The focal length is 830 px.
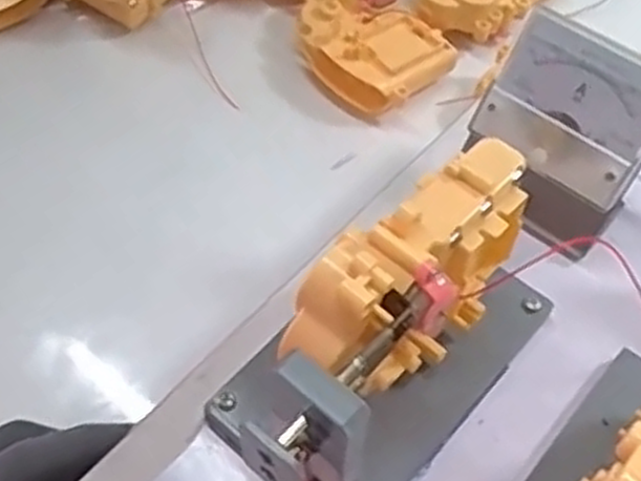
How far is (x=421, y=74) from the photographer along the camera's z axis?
1.536 feet

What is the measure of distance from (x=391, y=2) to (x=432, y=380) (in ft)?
0.856

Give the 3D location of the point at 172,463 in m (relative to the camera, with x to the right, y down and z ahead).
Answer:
(-0.052, 0.077, 0.291)

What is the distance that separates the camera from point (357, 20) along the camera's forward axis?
1.580ft

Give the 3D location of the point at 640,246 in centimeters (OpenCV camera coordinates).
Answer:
(13.2, 0.2, 35.3)

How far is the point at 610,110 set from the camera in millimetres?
314

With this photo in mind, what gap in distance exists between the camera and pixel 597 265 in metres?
0.343

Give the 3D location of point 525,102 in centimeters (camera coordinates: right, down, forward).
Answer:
(8.0, -5.4, 32.9)

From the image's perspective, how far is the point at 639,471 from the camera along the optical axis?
0.219m

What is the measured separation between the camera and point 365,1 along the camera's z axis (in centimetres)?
48.4

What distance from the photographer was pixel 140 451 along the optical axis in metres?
0.293

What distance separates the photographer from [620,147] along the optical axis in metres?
0.315

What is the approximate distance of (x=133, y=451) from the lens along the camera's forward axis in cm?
29.4
